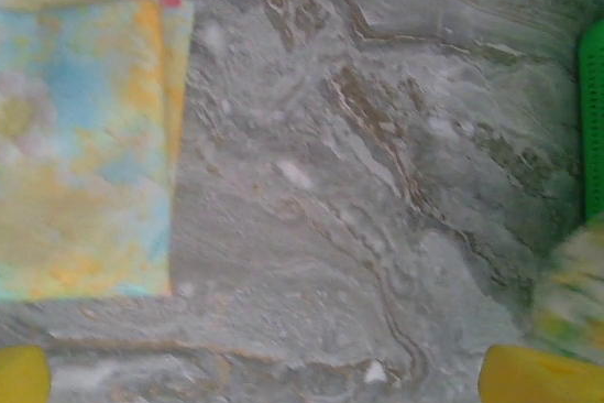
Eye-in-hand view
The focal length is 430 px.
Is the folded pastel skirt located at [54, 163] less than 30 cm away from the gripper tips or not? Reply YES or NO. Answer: YES.
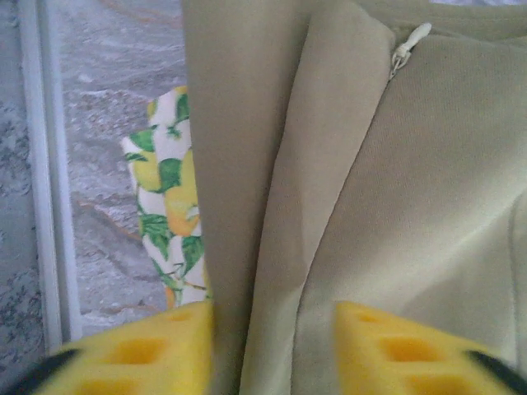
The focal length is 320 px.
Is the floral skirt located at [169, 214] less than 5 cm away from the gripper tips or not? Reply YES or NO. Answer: NO.
